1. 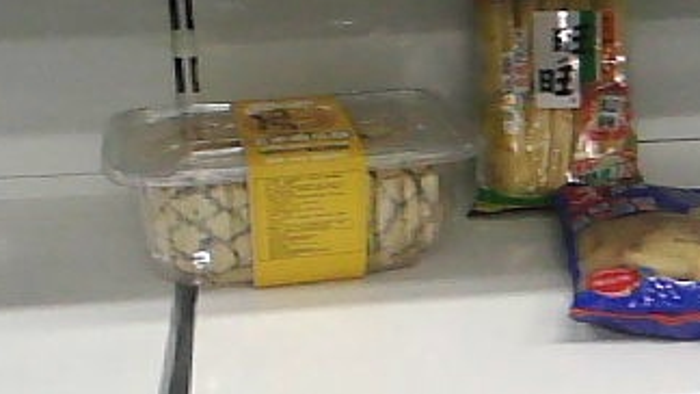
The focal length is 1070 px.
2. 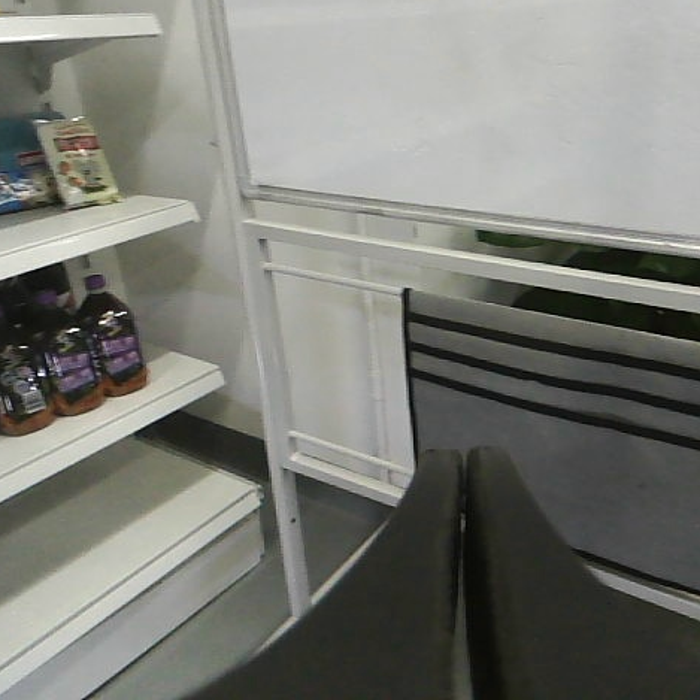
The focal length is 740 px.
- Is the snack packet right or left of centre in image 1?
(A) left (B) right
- B
